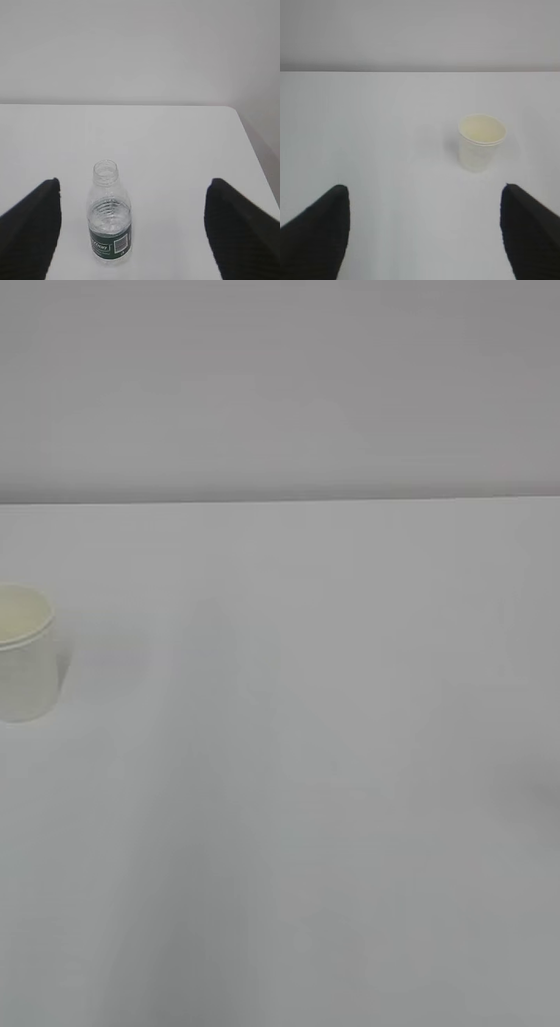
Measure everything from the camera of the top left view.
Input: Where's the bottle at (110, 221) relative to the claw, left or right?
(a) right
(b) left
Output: b
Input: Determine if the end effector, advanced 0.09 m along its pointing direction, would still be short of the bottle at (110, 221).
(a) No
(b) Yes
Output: b
